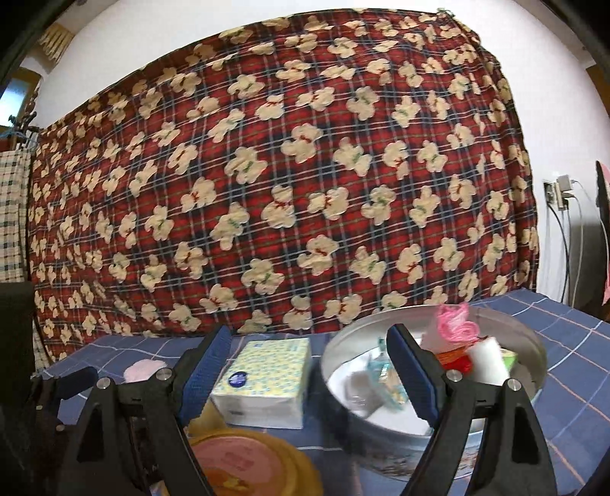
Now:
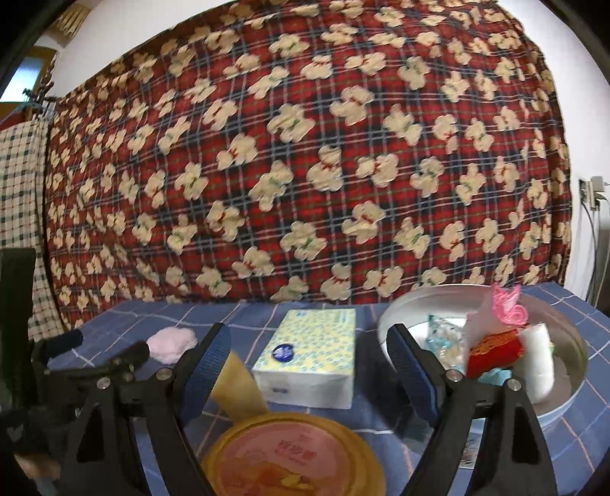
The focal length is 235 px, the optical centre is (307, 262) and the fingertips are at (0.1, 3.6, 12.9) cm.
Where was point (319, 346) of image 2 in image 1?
[269, 373]
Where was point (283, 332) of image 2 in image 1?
[239, 361]
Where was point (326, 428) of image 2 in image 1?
[266, 442]
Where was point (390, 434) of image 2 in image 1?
[340, 451]
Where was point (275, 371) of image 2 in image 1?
[229, 395]
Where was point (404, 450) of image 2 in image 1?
[353, 465]
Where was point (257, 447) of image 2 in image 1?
[207, 455]
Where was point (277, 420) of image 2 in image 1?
[226, 435]
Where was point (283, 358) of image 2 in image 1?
[237, 384]
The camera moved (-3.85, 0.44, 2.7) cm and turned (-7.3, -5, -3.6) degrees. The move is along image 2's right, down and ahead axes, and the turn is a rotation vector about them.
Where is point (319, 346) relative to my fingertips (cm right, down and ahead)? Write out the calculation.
Match in image 1: (269, 373)
Lens distortion: too large to triangulate
Estimated depth: about 22.2 cm
Right of the camera: about 1.2 cm
Down from the camera: about 8.3 cm
Offset = (right, down, depth) - fingertips = (1.2, 8.3, 22.2) - (0.1, 3.6, 12.9) = (1.1, 4.7, 9.3) cm
Between the fingers? no
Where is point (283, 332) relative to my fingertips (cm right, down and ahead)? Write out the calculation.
Match in image 1: (239, 361)
Lens distortion: too large to triangulate
Estimated depth: about 25.4 cm
Right of the camera: about -2.8 cm
Down from the camera: about 7.8 cm
Offset = (right, down, depth) - fingertips = (-2.8, 7.8, 25.4) - (0.1, 3.6, 12.9) = (-2.9, 4.2, 12.5) cm
Between the fingers? no
